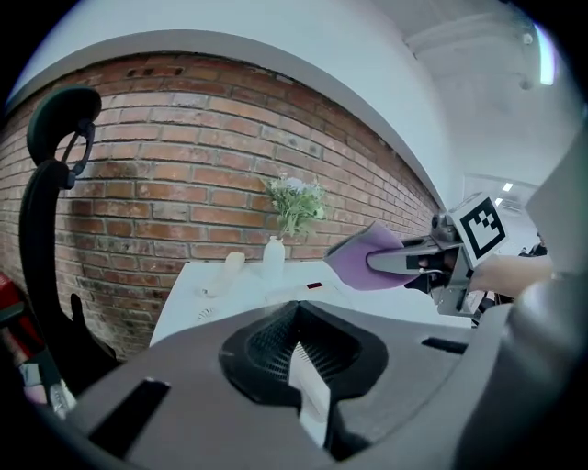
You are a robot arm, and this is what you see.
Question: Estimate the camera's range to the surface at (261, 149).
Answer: Around 0.402 m.

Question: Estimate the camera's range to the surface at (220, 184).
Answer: Around 0.376 m.

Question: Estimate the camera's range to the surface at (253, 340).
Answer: Around 0.054 m.

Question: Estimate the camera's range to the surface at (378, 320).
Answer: Around 0.063 m.

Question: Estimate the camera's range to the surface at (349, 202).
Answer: Around 0.629 m.

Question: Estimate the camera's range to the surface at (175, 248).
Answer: Around 0.355 m.

